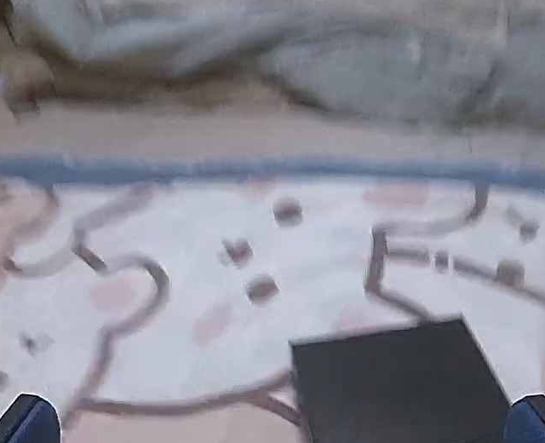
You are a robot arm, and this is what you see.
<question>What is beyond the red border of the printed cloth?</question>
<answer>The border is blue, not red, and beyond it are a beige surface and some greyish fabric.</answer>
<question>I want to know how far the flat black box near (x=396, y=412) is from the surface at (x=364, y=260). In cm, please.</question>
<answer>About 18.0 centimeters.</answer>
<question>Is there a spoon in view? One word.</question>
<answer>No</answer>
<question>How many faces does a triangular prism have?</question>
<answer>Five faces</answer>
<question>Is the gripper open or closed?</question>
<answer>The gripper is open.</answer>
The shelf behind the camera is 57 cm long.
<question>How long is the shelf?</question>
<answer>The shelf is 57 cm long.</answer>
